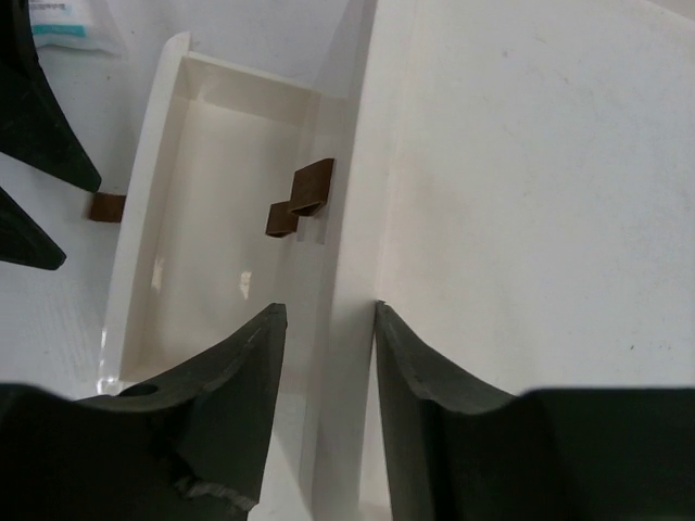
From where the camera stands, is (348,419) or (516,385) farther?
(516,385)

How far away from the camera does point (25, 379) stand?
320 millimetres

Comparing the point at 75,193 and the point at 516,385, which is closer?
the point at 516,385

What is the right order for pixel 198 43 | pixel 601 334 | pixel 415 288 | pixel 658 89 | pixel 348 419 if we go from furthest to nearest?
pixel 198 43
pixel 658 89
pixel 601 334
pixel 415 288
pixel 348 419

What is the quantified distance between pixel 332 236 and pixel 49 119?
8.56 inches

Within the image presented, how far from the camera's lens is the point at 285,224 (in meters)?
0.254

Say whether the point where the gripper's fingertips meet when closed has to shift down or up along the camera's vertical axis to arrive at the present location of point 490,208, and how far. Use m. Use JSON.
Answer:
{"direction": "up", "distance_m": 0.040}

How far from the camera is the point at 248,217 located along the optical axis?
0.379 meters

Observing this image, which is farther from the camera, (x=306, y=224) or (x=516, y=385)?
(x=306, y=224)

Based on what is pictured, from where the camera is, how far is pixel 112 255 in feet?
1.131

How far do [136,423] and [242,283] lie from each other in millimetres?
333

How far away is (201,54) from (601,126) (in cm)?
29.8

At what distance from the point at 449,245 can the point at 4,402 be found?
14.9 centimetres

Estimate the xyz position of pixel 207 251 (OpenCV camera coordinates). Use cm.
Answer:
(-12.1, -1.4, 36.7)

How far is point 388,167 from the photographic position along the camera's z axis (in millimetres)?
148

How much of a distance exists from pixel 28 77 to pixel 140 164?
0.074 metres

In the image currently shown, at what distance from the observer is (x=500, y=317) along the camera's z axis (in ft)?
0.555

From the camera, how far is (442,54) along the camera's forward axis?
0.566ft

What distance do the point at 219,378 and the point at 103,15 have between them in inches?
15.62

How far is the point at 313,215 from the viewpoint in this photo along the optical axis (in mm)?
212

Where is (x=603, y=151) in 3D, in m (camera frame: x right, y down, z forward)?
(0.115, -0.052, 0.189)

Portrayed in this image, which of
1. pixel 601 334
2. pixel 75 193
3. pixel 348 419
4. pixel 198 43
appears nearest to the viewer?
pixel 348 419

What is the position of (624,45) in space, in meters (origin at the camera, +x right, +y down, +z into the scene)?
(0.130, -0.104, 0.198)

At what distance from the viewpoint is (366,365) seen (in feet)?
0.456

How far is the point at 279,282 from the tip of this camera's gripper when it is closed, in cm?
22.0

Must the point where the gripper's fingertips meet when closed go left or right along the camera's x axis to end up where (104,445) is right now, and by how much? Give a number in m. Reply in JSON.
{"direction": "left", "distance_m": 0.020}

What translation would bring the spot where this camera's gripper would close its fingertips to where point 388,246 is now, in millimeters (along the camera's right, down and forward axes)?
(21, -24, 8)
